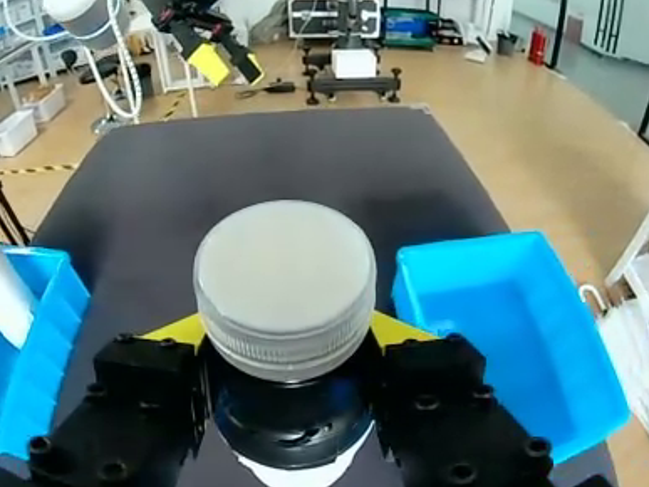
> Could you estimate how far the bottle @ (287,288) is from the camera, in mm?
Approximately 66 millimetres.
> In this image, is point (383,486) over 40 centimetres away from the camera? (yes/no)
No
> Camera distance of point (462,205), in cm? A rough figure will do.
The camera is 47 centimetres from point (462,205).
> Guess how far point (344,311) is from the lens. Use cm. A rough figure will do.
Close to 7 centimetres.
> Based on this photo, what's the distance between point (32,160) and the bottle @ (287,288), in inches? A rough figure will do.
Looks like 109 inches.
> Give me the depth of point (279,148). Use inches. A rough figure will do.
That's 22 inches.
